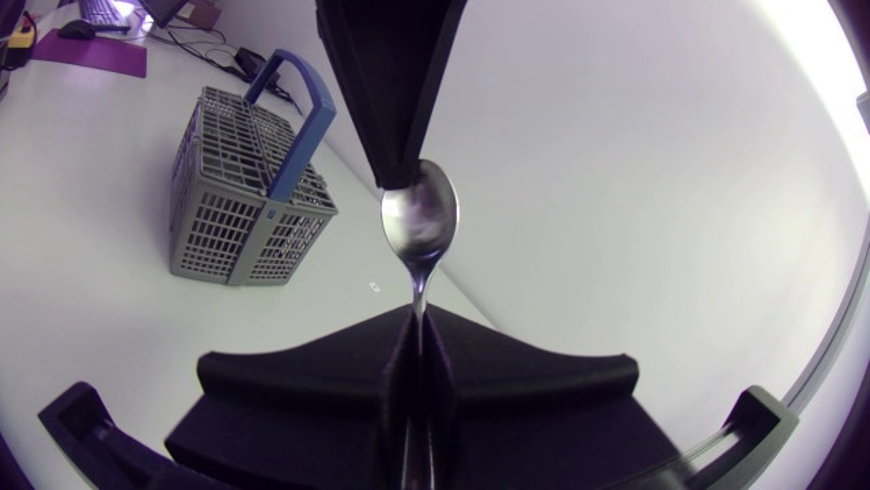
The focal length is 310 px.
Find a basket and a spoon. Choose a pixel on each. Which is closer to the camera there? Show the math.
Basket: at (252, 206), depth ≈ 23.3 cm
Spoon: at (418, 206), depth ≈ 11.5 cm
Compare the depths: 11.5 < 23.3
Closer to the camera: spoon
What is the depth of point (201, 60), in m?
0.68
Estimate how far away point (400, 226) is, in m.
0.12
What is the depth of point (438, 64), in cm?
9.1
